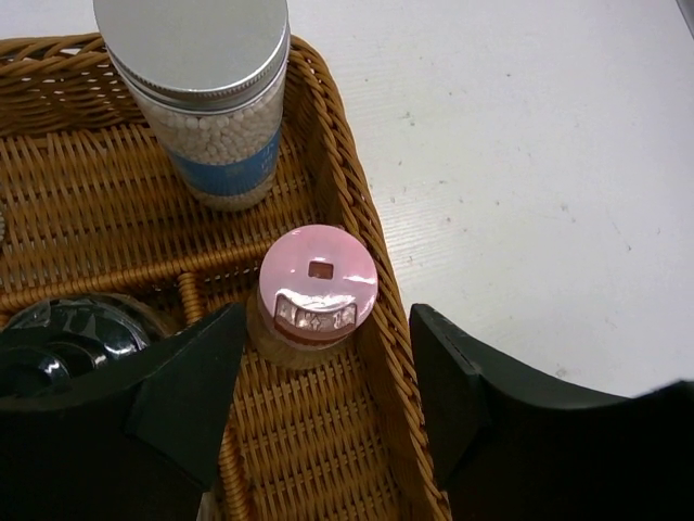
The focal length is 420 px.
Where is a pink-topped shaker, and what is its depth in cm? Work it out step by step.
Position in the image: (317, 292)
Opposite edges: (261, 273), (360, 323)
Span in the image = √((360 - 261)² + (323 - 273)²) = 111 px
True span ≈ 4.3 cm
Distance from the camera = focal length × true span / span in the image = 420 × 4.3 / 111 = 16.3 cm
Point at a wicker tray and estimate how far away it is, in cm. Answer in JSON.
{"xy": [326, 442], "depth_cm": 25.6}
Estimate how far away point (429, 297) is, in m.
0.298
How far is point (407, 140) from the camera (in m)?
0.320
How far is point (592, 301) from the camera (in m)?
0.329
